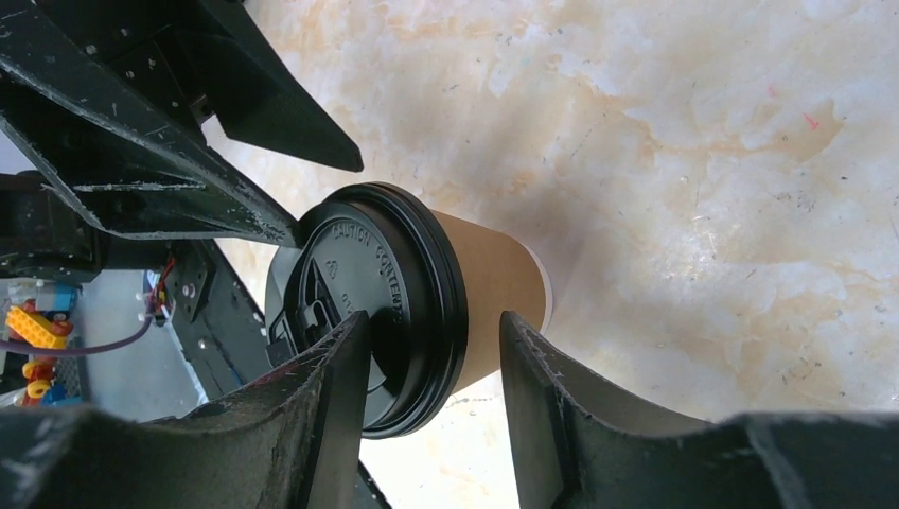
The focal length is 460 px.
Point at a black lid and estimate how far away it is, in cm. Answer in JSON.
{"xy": [379, 264], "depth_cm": 14.1}
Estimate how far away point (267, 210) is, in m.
0.154
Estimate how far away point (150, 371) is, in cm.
52.3
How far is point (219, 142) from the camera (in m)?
0.433
